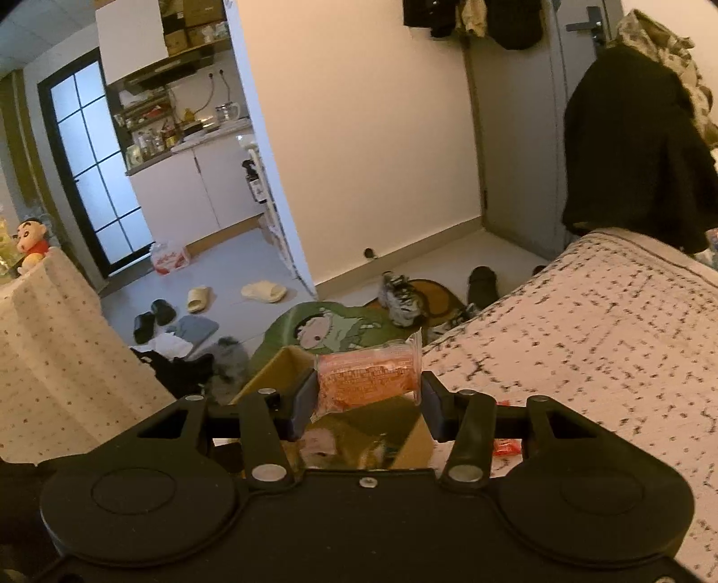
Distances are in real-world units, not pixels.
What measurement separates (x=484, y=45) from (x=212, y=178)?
1.86 meters

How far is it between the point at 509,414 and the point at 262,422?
6.5 cm

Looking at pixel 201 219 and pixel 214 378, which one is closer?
pixel 214 378

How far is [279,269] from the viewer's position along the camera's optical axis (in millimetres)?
1663

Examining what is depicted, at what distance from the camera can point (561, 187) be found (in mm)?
1114

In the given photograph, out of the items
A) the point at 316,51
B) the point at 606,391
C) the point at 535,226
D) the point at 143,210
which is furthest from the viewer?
the point at 143,210

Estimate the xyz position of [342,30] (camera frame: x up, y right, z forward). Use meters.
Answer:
(0.957, -0.094, 0.932)

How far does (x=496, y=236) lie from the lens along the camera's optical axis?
5.099ft

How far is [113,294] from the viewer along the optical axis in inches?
79.27

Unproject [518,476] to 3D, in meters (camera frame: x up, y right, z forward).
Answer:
(-0.034, 0.028, 0.052)

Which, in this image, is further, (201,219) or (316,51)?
(201,219)

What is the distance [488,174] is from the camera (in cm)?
146.4

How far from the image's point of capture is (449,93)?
48.93 inches

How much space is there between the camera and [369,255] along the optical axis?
1.41 m

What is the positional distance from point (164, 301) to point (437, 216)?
4.774ft

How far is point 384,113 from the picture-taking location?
116.6 centimetres

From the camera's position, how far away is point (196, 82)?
2.01 metres

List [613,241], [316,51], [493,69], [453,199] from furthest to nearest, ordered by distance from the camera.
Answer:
1. [453,199]
2. [493,69]
3. [316,51]
4. [613,241]

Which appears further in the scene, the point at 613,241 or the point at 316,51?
the point at 316,51

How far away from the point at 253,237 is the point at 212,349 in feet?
3.59

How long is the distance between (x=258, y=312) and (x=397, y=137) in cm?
93.1

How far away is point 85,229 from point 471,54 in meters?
3.05

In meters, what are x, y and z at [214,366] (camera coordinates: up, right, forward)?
(-0.268, -0.573, 1.136)
